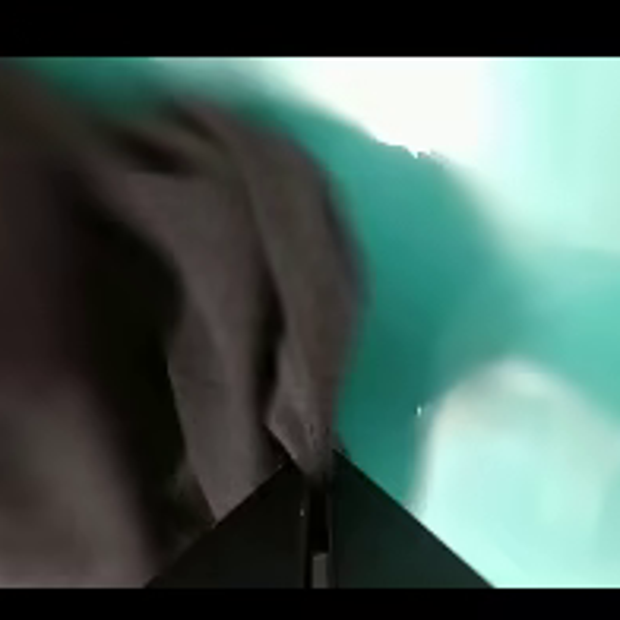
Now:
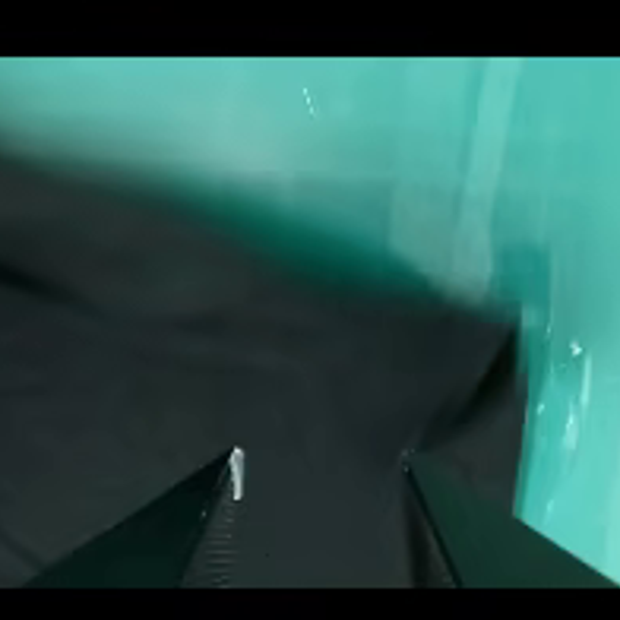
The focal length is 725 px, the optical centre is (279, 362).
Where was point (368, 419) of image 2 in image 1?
out of view
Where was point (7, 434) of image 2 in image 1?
out of view
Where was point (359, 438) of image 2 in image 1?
out of view
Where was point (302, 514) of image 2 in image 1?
out of view
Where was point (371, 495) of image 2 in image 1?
out of view
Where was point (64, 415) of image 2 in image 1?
out of view
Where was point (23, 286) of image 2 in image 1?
out of view
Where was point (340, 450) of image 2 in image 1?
out of view
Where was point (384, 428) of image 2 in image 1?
out of view
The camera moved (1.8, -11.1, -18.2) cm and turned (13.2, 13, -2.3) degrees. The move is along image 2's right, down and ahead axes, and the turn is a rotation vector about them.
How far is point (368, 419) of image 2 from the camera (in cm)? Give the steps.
Match in image 1: out of view, so can't triangulate
Depth ≈ 30.8 cm
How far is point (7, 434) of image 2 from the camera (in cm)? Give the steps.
Match in image 1: out of view, so can't triangulate
Depth ≈ 33.6 cm
